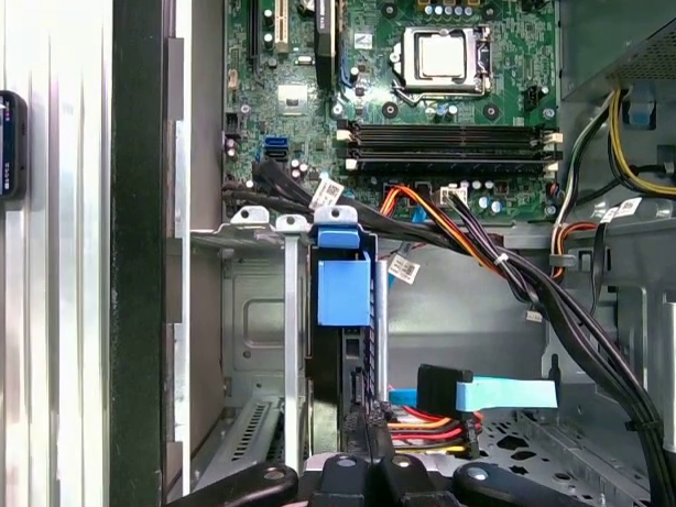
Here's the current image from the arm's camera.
At what distance from the camera does point [555, 53] appear?
12.8 in.
Could you work out the distance between the disk at [341, 290] and point [634, 267]?
7.0 in.
What's the depth to the disk at [341, 290]?
6.8 in.
Point [461, 194] is how far from the camera?
11.5 in.
distance from camera to point [560, 321]?
8.8 in.
point [602, 32] vs point [664, 332], which is further away
Point [602, 32].
How far is point [634, 267] from where the picture was taken?
9.5 in.
How far from the camera would you say point [286, 414] is?
6.9 in.
